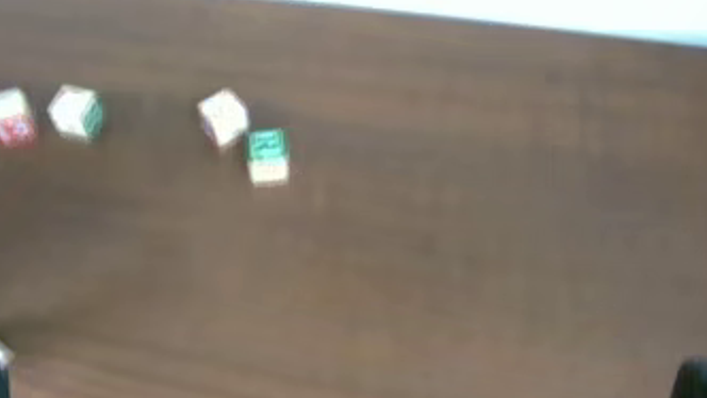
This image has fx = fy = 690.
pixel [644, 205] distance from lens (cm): 57.8
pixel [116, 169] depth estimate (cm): 57.7
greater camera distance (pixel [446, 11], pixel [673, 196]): pixel [446, 11]
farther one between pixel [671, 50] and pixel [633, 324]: pixel [671, 50]
